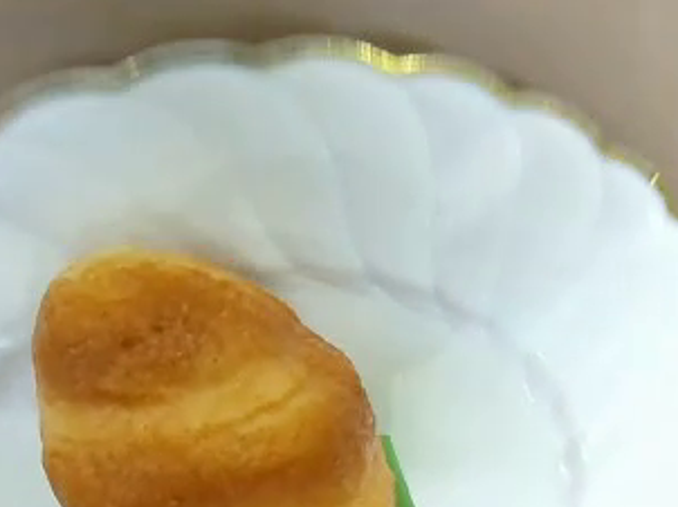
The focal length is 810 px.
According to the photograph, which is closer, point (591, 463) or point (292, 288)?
point (292, 288)

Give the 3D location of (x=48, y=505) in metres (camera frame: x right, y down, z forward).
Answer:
(-0.056, 0.050, 0.148)

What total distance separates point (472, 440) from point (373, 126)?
2.86 inches

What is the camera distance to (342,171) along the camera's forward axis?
4.90 inches

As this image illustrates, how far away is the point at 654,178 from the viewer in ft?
0.504

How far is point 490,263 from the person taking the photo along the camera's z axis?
14.0 centimetres

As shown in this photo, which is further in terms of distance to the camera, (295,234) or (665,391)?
(665,391)

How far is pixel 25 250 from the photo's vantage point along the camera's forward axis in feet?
0.390

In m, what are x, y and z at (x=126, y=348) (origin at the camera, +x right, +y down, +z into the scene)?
(-0.028, 0.013, 0.104)

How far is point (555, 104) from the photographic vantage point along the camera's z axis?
0.467 ft

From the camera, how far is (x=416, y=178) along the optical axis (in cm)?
12.8

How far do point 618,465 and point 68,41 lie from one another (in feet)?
0.459

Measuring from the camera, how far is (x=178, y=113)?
0.113 metres

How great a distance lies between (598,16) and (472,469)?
0.092 m

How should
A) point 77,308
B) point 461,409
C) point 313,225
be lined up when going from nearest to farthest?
point 77,308
point 313,225
point 461,409

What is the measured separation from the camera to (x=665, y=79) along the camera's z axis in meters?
0.145

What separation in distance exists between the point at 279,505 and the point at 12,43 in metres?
0.080

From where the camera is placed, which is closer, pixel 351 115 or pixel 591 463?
pixel 351 115

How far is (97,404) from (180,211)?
1.34 inches

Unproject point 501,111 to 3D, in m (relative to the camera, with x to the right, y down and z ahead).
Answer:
(0.025, -0.022, 0.123)

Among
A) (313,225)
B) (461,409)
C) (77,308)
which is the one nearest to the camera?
(77,308)

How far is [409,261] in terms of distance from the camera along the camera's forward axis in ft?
0.450
